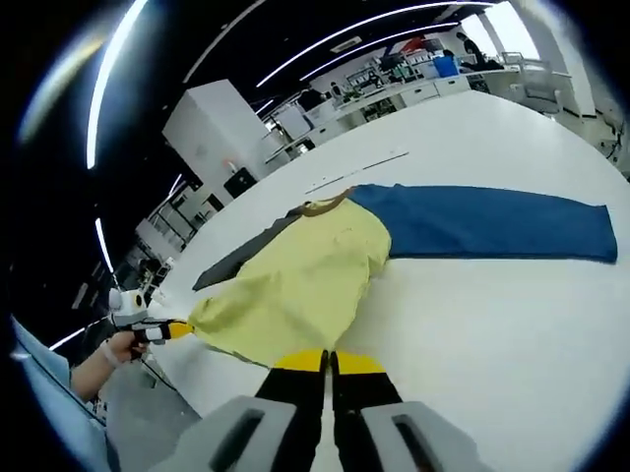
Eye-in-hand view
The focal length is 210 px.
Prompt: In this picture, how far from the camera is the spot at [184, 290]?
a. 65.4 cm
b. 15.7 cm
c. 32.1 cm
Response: a.

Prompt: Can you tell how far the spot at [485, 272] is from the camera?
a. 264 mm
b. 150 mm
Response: b.

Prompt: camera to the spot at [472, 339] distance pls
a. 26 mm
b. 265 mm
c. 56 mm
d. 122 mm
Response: d.

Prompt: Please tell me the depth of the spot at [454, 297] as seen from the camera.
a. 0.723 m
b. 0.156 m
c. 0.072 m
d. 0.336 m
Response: b.

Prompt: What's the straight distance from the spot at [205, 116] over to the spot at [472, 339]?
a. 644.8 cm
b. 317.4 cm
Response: b.

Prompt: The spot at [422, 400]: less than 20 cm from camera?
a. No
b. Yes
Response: b.

